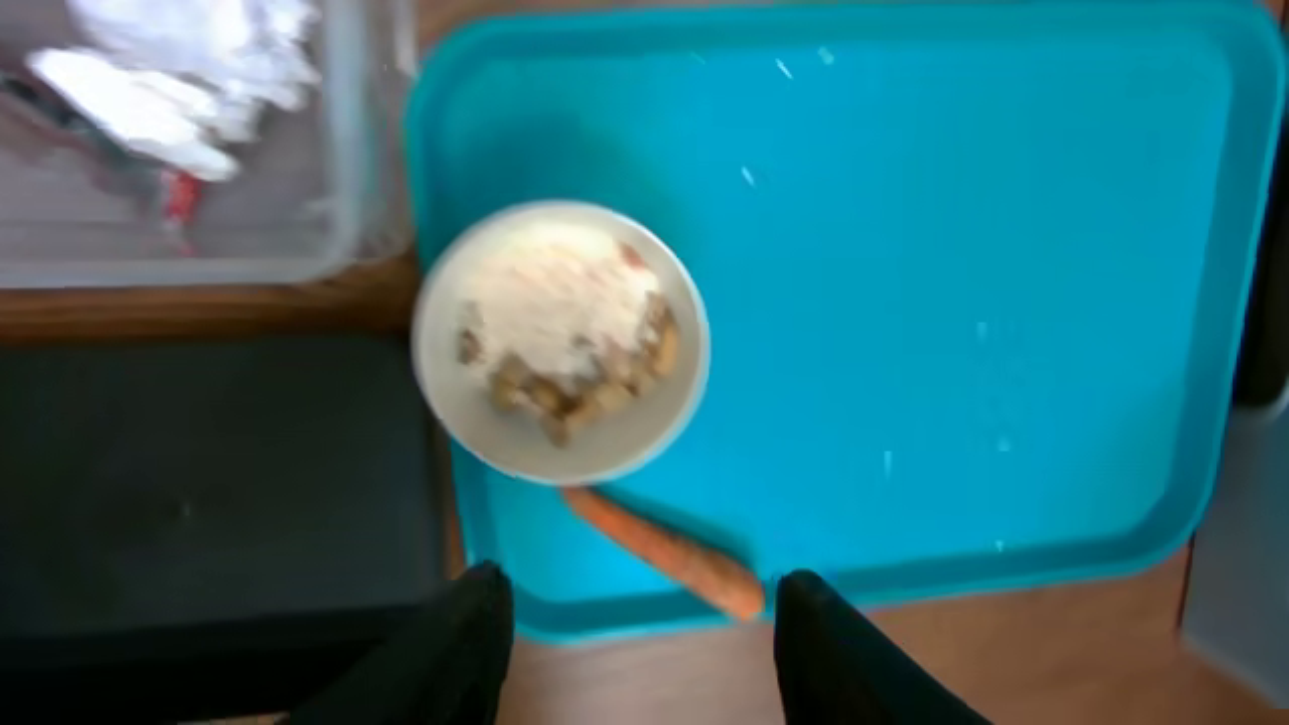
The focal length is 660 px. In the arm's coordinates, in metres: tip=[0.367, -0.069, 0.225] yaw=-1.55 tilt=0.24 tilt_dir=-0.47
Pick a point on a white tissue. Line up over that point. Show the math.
White tissue: at (206, 75)
Spot straight below the gripper: (592, 328)
Offset right in the image ≈ -0.142 m
Offset up in the image ≈ 0.099 m
Image right, in the arm's axes = (cos(yaw), sin(yaw)) = (cos(-1.55), sin(-1.55)) = (0.021, -1.000)
Image up, in the arm's axes = (-sin(yaw), cos(yaw)) = (1.000, 0.021)
Move = offset right × image right + offset up × image up = -0.142 × (0.021, -1.000) + 0.099 × (1.000, 0.021) = (0.096, 0.144) m
New position = tip + move = (0.367, -0.069) + (0.096, 0.144) = (0.463, 0.075) m
Distance to move = √(0.096² + 0.144²) = 0.173 m
Lined up before the move (within 0.02 m)? 0.173 ≥ 0.02, so no
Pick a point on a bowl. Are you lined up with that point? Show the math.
Bowl: at (560, 343)
Spot straight below the gripper: (592, 328)
Offset right in the image ≈ -0.014 m
Offset up in the image ≈ -0.007 m
Image right, in the arm's axes = (cos(yaw), sin(yaw)) = (cos(-1.55), sin(-1.55)) = (0.021, -1.000)
Image up, in the arm's axes = (-sin(yaw), cos(yaw)) = (1.000, 0.021)
Move = offset right × image right + offset up × image up = -0.014 × (0.021, -1.000) + (-0.007) × (1.000, 0.021) = (-0.007, 0.014) m
New position = tip + move = (0.367, -0.069) + (-0.007, 0.014) = (0.360, -0.055) m
Distance to move = √((-0.007)² + 0.014²) = 0.016 m
Lined up (within 0.02 m)? 0.016 < 0.02, so yes
